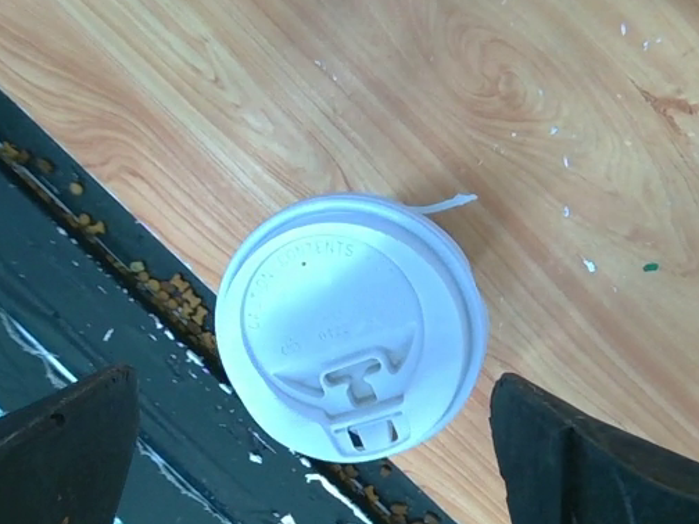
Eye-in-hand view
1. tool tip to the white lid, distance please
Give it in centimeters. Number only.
3.7
